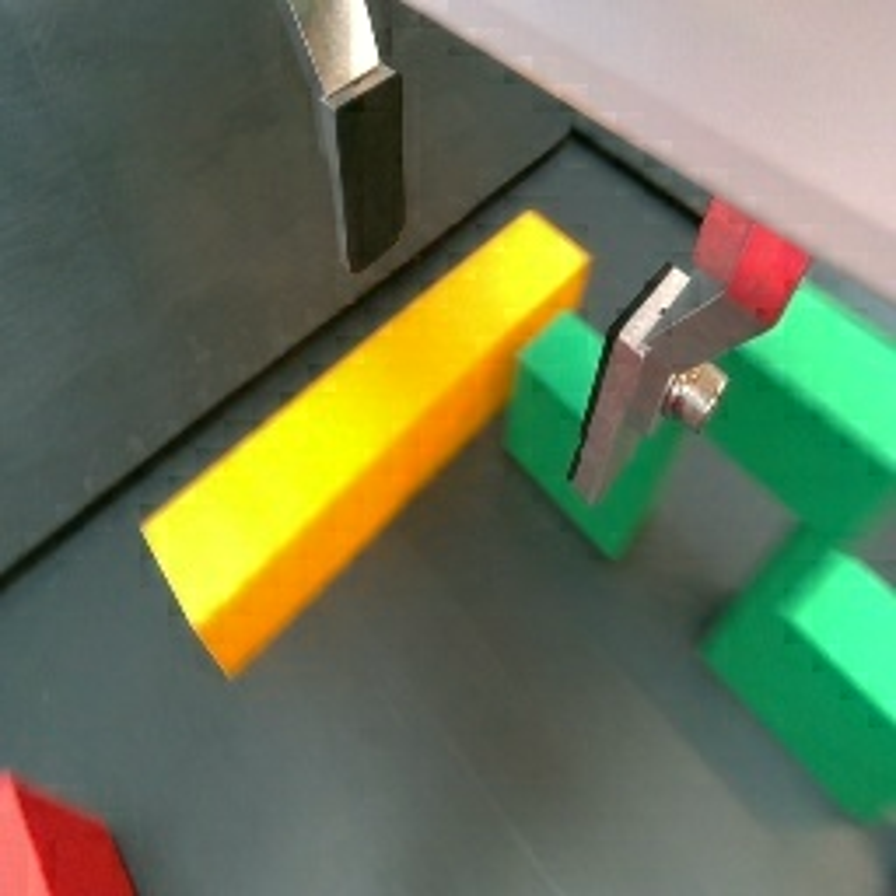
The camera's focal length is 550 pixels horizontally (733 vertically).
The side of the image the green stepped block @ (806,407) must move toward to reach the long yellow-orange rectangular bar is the left.
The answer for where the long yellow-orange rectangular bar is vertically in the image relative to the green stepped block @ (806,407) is down.
